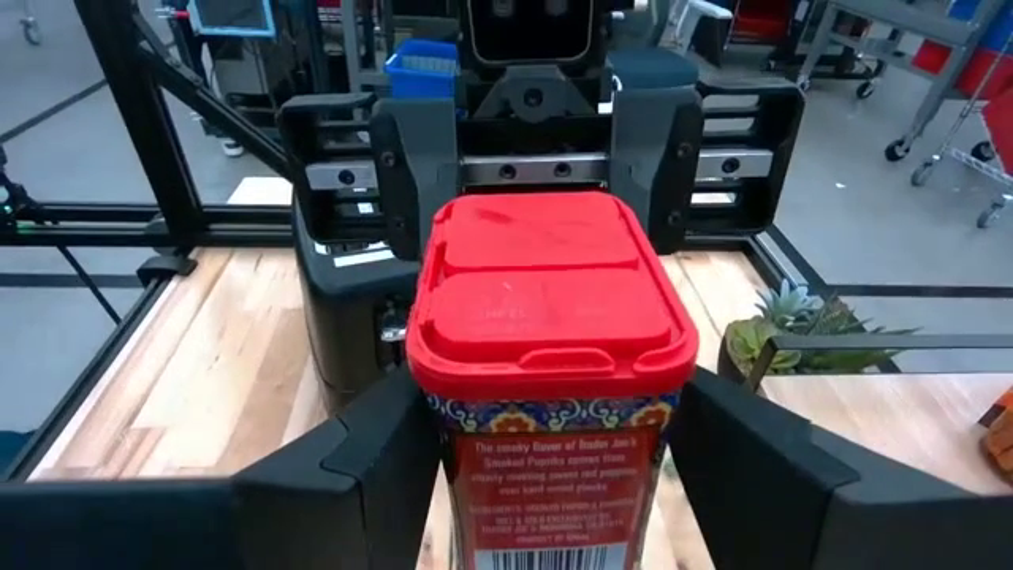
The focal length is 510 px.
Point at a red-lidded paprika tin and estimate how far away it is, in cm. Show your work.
Position in the image: (554, 341)
Edges: (418, 380), (686, 380)
Size in pixels = 686 - 418 = 268 px
Real size ≈ 4.0 cm
Distance = focal length · real size / size in pixels = 510 · 4.0 / 268 = 7.6 cm
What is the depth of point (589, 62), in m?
0.183
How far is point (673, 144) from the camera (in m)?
0.160
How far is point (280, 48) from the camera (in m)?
2.412
